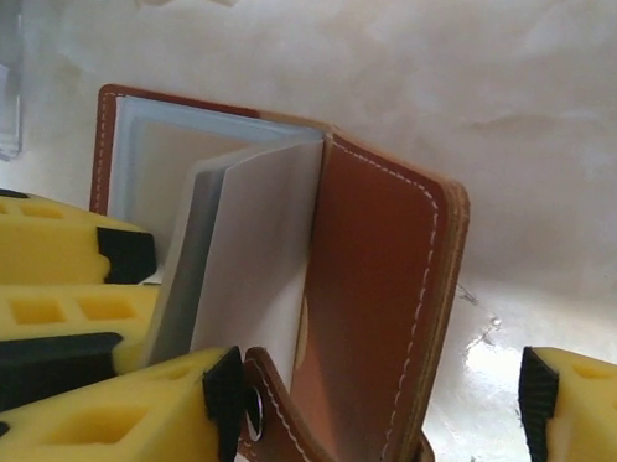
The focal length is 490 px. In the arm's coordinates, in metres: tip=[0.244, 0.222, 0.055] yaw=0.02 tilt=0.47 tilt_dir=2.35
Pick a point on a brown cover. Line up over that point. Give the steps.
Brown cover: pixel (388, 232)
Going straight down, the gripper lands at: (396, 351)
Gap right in the picture ≈ -0.005 m
Gap up in the picture ≈ 0.024 m
Picture right, in the arm's axes = (cos(yaw), sin(yaw)) = (cos(0.02), sin(0.02)) = (1.000, 0.020)
Picture up, in the arm's axes = (-sin(yaw), cos(yaw)) = (-0.020, 1.000)
Move = gap right × picture right + gap up × picture up = -0.005 × (1.000, 0.020) + 0.024 × (-0.020, 1.000) = (-0.005, 0.024) m
New position = tip + move = (0.244, 0.222) + (-0.005, 0.024) = (0.239, 0.246) m
Distance to move = √((-0.005)² + 0.024²) = 0.025 m
Already lined up (within 0.02 m)? 0.025 ≥ 0.02, so no
